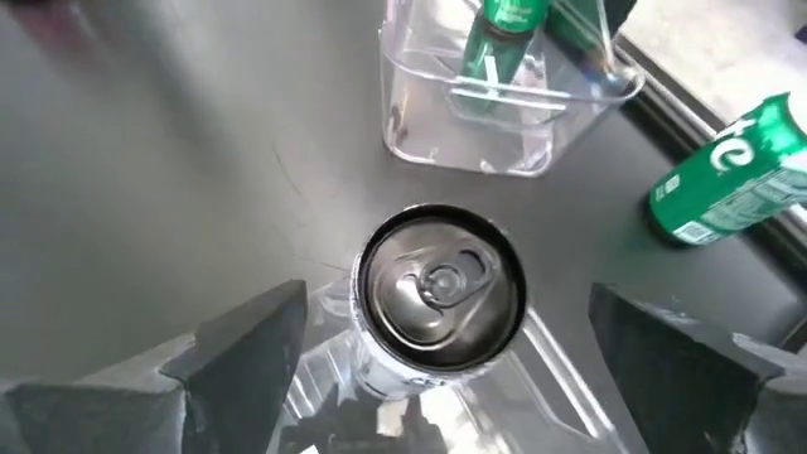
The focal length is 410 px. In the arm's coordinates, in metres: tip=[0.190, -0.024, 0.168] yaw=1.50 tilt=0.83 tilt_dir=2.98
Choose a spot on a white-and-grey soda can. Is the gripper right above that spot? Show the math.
White-and-grey soda can: pixel (441, 289)
Where the gripper would land: (437, 316)
Error right in the image ≈ 0.001 m
Error up in the image ≈ 0.008 m
Image right, in the arm's axes = (cos(yaw), sin(yaw)) = (cos(1.50), sin(1.50)) = (0.071, 0.997)
Image up, in the arm's axes = (-sin(yaw), cos(yaw)) = (-0.997, 0.071)
Move = error right × image right + error up × image up = 0.001 × (0.071, 0.997) + 0.008 × (-0.997, 0.071) = (-0.008, 0.002) m
Goal = tip + move = (0.190, -0.024) + (-0.008, 0.002) = (0.182, -0.022) m
Length of the move = √((-0.008)² + 0.002²) = 0.008 m
Lined up (within 0.02 m)? 0.008 < 0.02, so yes
